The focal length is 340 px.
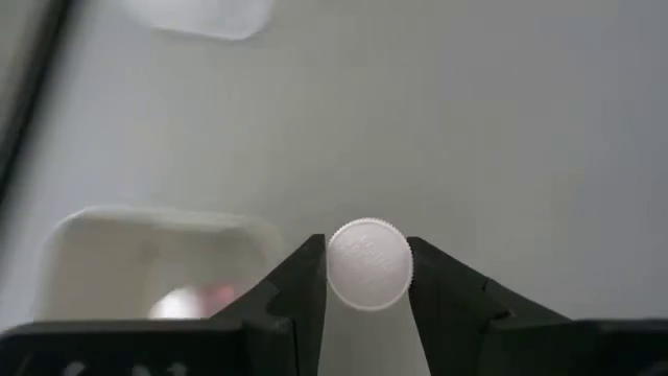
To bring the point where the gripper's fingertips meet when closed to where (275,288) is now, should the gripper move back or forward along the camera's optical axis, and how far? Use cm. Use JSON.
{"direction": "back", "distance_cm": 4.0}

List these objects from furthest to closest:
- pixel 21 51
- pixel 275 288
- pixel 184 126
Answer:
pixel 21 51, pixel 184 126, pixel 275 288

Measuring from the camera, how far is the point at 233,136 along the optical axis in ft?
0.860

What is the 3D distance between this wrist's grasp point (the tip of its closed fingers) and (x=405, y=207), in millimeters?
128

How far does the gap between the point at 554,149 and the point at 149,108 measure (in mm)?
308

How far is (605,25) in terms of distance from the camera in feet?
0.747

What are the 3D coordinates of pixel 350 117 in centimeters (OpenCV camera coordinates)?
(1.0, -5.4, 24.9)

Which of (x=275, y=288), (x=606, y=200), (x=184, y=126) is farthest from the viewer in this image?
(x=184, y=126)

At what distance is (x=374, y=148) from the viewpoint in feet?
0.794

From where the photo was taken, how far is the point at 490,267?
21.7 cm

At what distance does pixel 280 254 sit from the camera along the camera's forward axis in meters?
0.241

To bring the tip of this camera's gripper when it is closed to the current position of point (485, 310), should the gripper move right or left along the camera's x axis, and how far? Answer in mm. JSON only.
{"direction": "right", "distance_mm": 17}

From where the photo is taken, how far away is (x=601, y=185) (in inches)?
8.41

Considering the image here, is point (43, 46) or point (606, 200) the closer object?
point (606, 200)

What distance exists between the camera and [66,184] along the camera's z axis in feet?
0.921

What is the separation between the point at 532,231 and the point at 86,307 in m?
0.289

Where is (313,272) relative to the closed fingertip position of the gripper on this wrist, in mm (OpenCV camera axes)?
(-16, 0, -30)

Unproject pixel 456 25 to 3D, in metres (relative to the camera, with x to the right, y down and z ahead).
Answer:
(0.087, -0.121, 0.246)

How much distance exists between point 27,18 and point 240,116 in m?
0.224

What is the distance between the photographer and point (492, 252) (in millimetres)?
218

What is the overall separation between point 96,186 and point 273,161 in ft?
0.504

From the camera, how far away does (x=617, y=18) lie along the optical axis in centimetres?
22.7

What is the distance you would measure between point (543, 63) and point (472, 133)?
0.069 m

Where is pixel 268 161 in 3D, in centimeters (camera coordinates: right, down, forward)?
(-5.1, -2.2, 25.4)

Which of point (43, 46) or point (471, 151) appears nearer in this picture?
point (471, 151)

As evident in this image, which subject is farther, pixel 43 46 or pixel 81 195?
pixel 43 46
